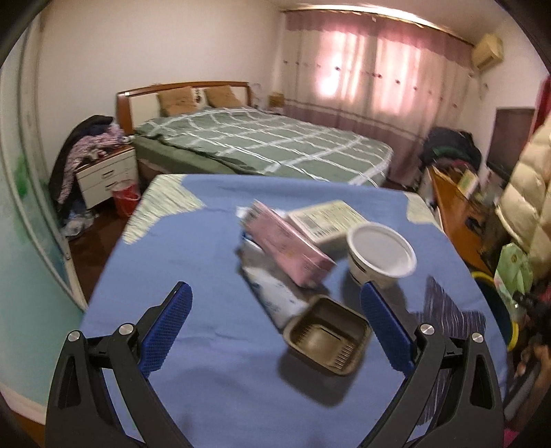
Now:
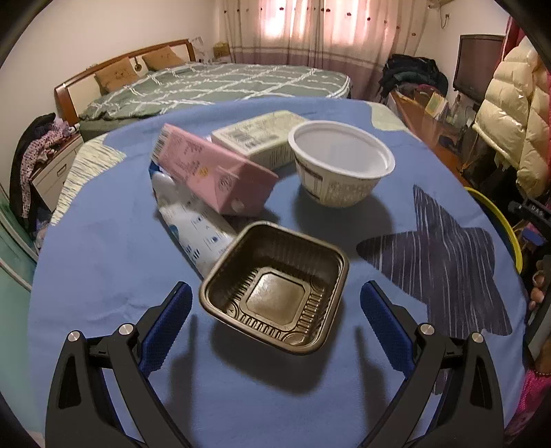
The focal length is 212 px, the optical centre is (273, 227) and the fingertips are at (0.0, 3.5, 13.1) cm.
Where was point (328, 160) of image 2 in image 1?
[371, 259]
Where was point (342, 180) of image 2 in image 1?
[378, 276]
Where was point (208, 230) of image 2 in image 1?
[287, 294]
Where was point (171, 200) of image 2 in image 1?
[256, 264]
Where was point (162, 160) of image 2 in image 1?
[253, 231]
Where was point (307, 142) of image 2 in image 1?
[359, 241]
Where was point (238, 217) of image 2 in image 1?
[306, 288]
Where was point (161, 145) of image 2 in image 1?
[252, 218]
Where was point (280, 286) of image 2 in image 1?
[327, 337]
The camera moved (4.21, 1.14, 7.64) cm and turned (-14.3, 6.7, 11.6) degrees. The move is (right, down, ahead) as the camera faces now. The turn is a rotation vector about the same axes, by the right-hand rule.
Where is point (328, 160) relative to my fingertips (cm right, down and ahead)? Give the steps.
Match in image 1: (371, 259)
Lens distortion: too large to triangulate
Depth by eye ≈ 19.8 cm
Right of the camera ≈ 5.4 cm
Down from the camera ≈ -6.6 cm
Offset = (right, down, depth) - fingertips = (5.4, -6.6, 19.8) - (0.0, 3.5, 13.1) = (5.4, -10.1, 6.7) cm
Is that point where the fingertips would close? no
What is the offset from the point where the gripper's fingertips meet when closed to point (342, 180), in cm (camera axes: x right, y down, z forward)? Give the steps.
Match in image 1: (378, 276)
Lens distortion: too large to triangulate
Depth by eye ≈ 14.3 cm
Right of the camera ≈ 4.9 cm
Down from the camera ≈ -3.3 cm
Offset = (right, down, depth) - fingertips = (4.9, -3.3, 14.3) - (0.0, 3.5, 13.1) = (4.9, -6.8, 1.2) cm
Is that point where the fingertips would close? no
